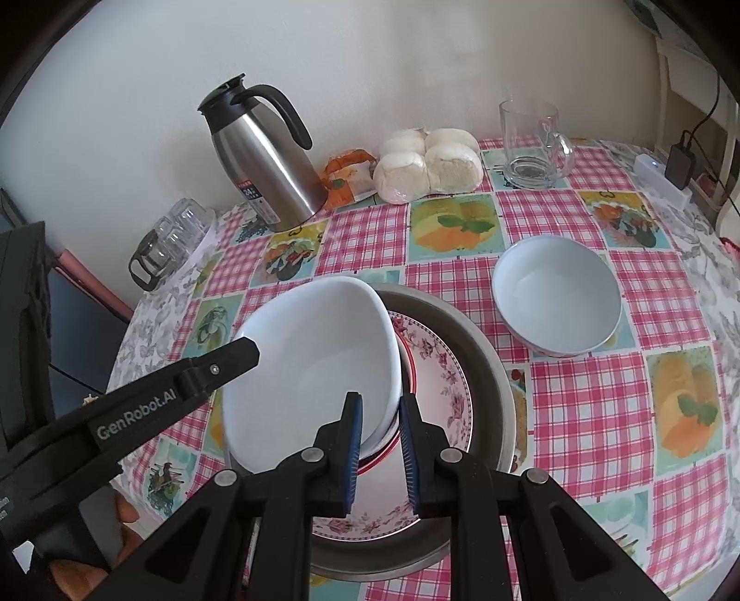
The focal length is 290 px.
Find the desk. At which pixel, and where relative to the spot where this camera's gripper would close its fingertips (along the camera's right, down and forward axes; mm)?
[578, 398], offset (171, 24, 60)

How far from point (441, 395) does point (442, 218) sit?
232mm

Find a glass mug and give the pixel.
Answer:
(532, 144)

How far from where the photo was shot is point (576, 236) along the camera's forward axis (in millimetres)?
256

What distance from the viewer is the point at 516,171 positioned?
0.313 m

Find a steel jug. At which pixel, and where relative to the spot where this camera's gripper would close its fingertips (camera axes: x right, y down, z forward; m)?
(268, 162), offset (-0.158, -0.279, 0.221)

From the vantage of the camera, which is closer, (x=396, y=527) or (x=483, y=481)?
(x=483, y=481)

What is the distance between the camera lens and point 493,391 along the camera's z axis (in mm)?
168

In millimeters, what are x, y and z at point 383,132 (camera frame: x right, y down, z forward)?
(17, -379, 464)

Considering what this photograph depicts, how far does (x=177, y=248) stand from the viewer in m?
0.524

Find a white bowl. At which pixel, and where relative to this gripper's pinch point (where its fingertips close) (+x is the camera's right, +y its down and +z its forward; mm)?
[558, 301], offset (158, -58, 81)

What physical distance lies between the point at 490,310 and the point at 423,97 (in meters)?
0.424

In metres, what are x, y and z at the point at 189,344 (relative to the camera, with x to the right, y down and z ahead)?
(-0.305, 0.031, 0.398)

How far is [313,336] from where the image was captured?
17.2 centimetres

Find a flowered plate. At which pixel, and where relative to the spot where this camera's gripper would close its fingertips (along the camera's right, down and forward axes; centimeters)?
(444, 370), offset (4.9, -0.5, 6.7)

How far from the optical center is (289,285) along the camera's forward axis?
14.84 inches

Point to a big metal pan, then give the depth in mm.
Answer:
[486, 352], 181 mm

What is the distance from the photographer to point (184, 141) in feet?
1.492

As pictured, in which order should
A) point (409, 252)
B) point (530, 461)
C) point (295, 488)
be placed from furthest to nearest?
point (409, 252) → point (530, 461) → point (295, 488)

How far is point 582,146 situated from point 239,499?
60.2cm

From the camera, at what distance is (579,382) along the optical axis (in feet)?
0.639

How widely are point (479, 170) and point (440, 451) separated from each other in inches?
13.81

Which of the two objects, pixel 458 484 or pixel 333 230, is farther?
pixel 333 230
